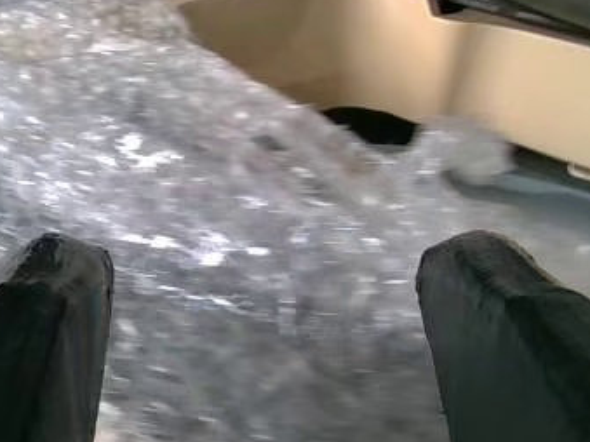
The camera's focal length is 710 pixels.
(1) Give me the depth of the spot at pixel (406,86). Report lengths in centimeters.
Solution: 47.3 cm
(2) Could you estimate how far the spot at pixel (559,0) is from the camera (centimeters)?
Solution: 42.4 cm
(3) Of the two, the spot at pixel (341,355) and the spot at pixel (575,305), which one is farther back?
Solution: The spot at pixel (341,355)
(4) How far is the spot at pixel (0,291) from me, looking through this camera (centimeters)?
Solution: 6.6 cm
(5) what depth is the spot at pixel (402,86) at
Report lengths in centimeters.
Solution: 47.4 cm
